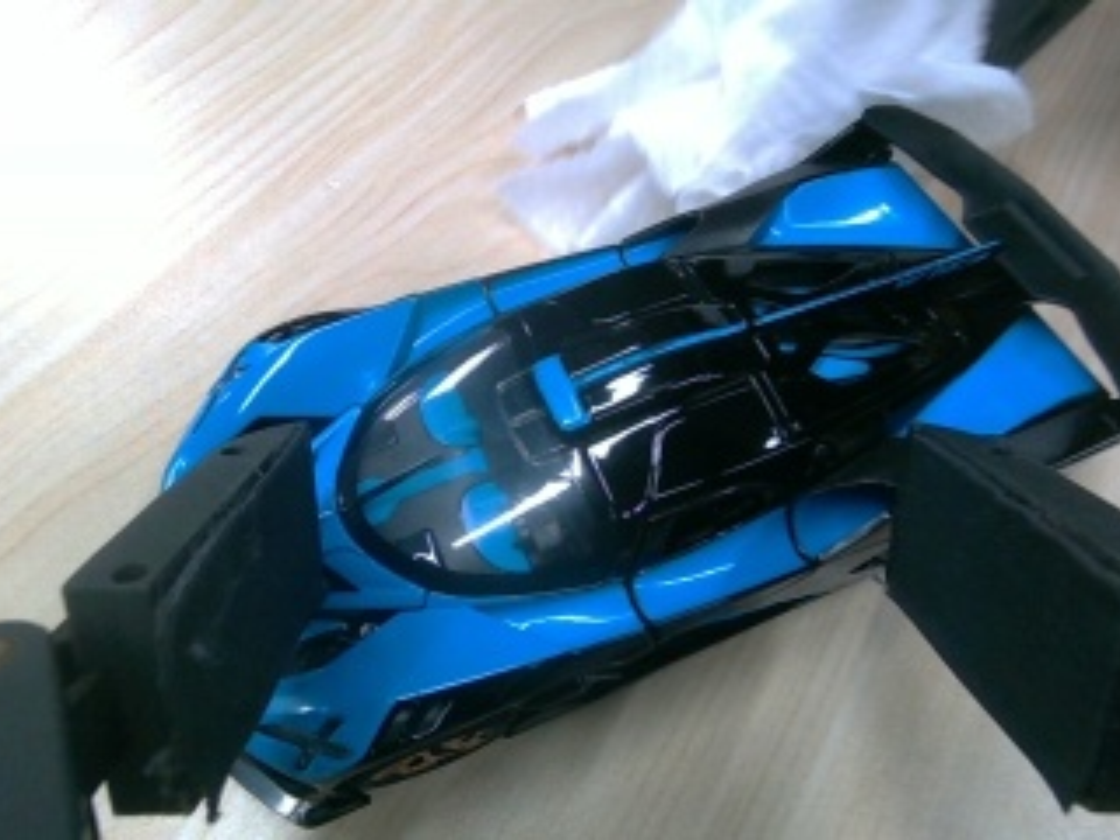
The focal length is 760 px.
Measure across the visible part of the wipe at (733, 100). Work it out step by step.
True size ≈ 9.1 cm
Endpoints: (527, 153), (986, 37)
Apparent size = √((986 - 527)² + (153 - 37)²) = 473 px
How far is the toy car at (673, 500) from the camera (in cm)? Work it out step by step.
True size ≈ 5.3 cm
Endpoints: (565, 261), (733, 630)
Apparent size = √((733 - 565)² + (630 - 261)²) = 405 px
Depth = focal length · true size / apparent size = 760 · 5.3 / 405 = 9.9 cm
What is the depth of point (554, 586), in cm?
8.7
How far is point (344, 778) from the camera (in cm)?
8.3
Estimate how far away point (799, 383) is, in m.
0.093
